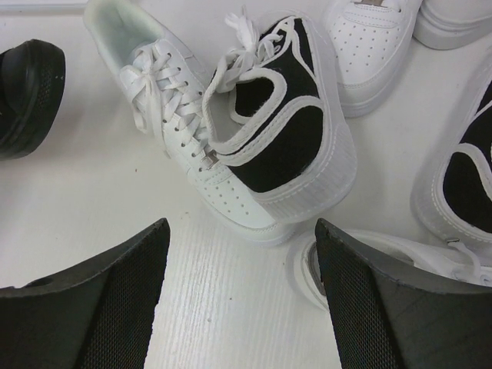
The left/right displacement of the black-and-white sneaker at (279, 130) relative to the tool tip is 2.2 cm right.
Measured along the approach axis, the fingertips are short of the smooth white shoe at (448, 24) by 22.6 cm.
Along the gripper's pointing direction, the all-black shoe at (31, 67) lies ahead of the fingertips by 16.1 cm.
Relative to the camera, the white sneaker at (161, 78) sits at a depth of 25.0 cm.
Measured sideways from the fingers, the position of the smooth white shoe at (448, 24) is 20.3 cm right.
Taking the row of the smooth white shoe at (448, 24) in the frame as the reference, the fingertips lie below it.
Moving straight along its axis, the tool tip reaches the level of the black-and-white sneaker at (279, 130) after 5.4 cm.
